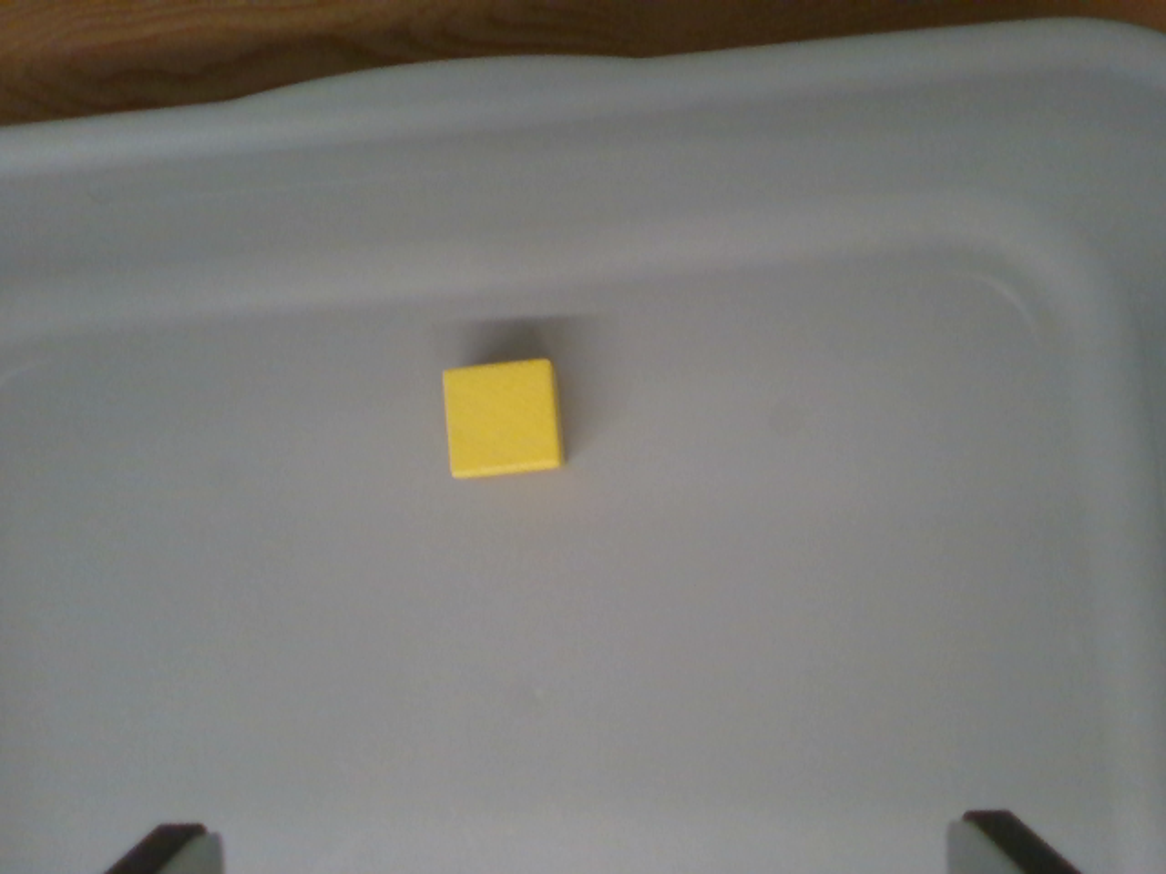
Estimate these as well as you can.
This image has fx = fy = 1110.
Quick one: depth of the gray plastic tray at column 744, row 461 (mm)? 481
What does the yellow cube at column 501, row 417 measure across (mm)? 43
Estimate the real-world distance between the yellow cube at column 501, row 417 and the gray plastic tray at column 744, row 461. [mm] 111
